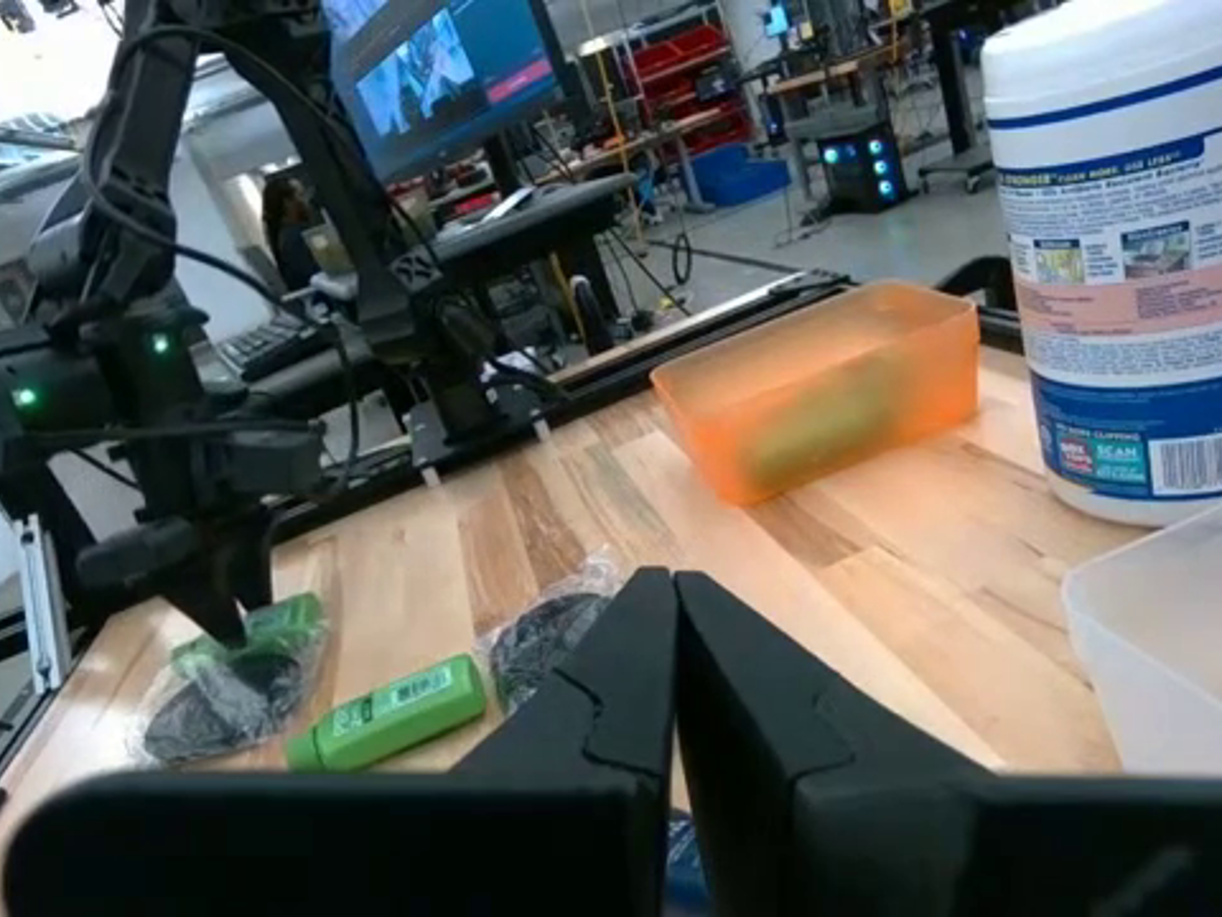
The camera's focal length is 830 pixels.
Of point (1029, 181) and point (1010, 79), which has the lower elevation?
Point (1029, 181).

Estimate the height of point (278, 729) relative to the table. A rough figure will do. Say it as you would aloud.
Zero centimetres.

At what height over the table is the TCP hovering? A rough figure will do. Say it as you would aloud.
Eighteen centimetres.

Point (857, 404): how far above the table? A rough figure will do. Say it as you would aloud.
Four centimetres.

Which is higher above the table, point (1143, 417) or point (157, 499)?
Point (157, 499).

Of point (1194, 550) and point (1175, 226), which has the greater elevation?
Point (1175, 226).

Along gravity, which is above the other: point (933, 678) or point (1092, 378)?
Point (1092, 378).

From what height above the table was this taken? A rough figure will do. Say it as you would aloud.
Twenty-four centimetres.

